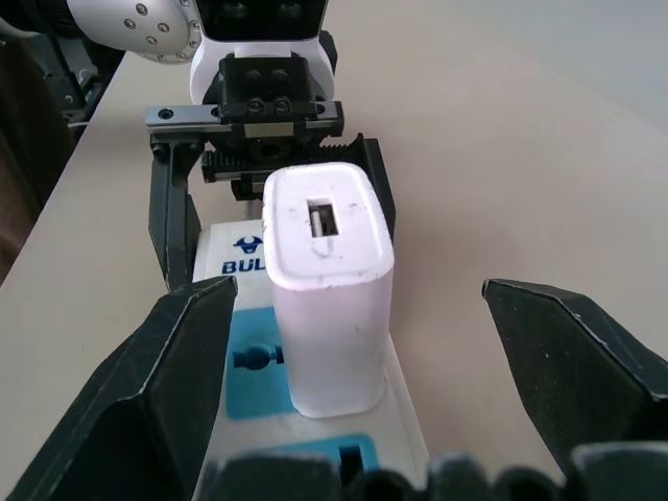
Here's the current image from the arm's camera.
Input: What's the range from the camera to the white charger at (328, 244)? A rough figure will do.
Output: approx. 8 cm
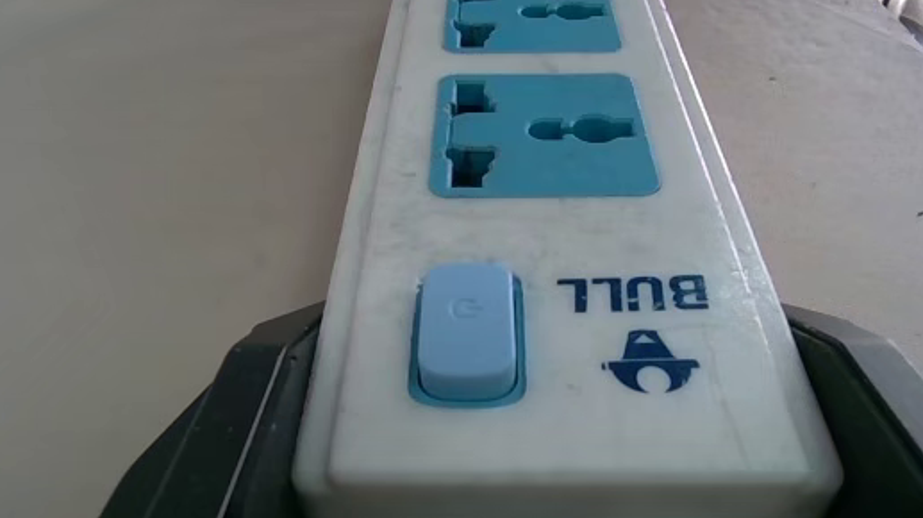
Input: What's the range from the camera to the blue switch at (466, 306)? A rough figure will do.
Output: approx. 8 cm
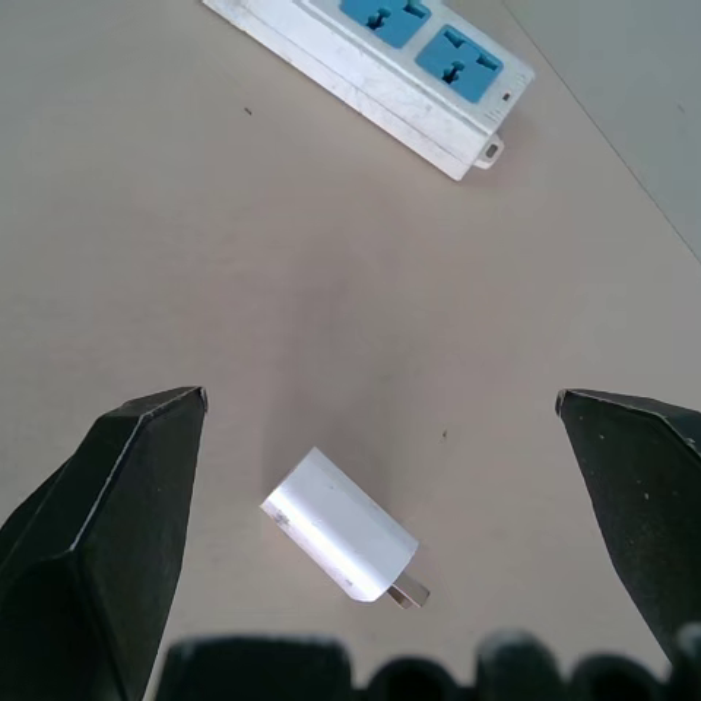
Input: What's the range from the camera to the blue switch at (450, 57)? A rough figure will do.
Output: approx. 26 cm
